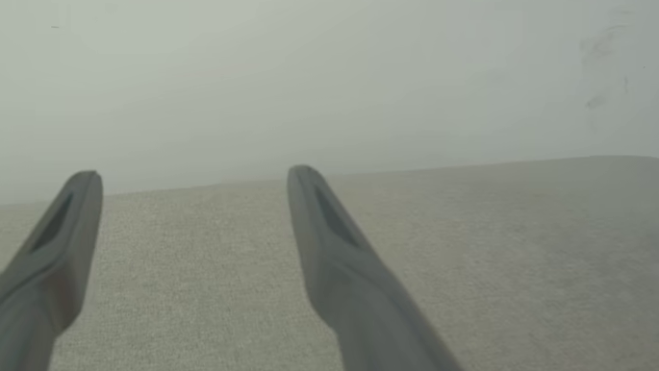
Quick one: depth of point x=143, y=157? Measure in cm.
64.8 cm
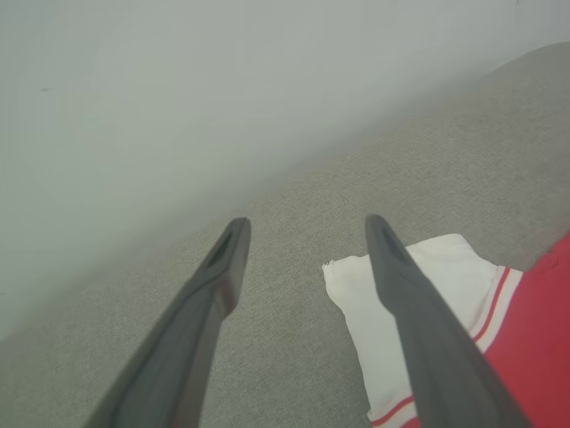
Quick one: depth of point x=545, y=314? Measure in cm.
20.4 cm
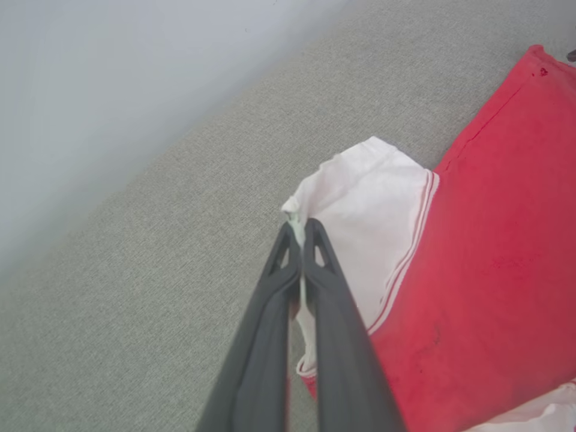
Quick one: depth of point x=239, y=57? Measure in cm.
52.4 cm
